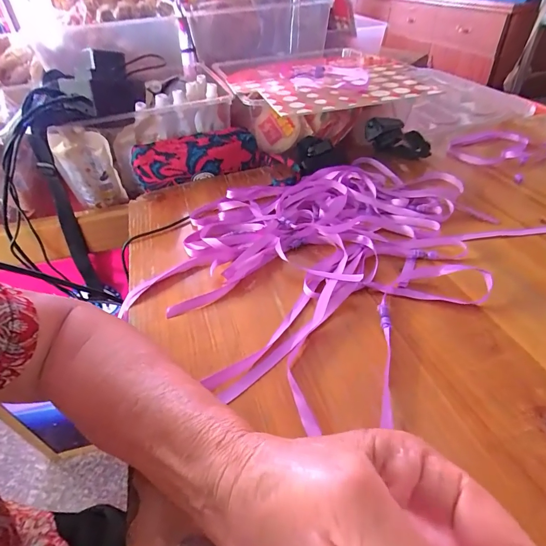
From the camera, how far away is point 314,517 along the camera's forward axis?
0.111 m

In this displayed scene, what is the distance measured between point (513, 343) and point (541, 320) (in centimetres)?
3.9

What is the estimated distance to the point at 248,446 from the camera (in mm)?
152

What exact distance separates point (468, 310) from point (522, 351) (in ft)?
0.161

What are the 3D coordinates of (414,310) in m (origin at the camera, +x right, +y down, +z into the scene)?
(0.125, 0.033, 0.311)

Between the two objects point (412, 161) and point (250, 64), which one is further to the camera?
point (250, 64)

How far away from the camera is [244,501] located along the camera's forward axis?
133mm

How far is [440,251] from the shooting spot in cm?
36.3

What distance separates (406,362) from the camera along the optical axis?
275 millimetres

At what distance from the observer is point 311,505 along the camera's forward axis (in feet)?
0.370

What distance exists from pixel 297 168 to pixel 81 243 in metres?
0.351

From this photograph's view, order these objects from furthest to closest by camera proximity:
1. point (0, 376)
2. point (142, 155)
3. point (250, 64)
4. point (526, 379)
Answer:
point (250, 64)
point (142, 155)
point (526, 379)
point (0, 376)

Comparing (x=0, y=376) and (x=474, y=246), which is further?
(x=474, y=246)

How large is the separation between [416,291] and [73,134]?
50.4cm

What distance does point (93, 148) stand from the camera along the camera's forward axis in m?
0.520

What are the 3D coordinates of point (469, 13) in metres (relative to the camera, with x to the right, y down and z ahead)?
(1.160, -1.530, 2.081)

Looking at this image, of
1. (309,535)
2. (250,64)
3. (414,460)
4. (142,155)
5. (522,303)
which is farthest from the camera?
(250,64)

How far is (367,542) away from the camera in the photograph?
0.336ft

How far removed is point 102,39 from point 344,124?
463 millimetres

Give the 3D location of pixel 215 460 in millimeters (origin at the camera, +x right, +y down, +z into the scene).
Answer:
(-25, 82, 155)

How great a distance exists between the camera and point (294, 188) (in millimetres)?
448

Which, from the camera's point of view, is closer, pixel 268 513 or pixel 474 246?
pixel 268 513

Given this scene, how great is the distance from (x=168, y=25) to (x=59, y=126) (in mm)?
352
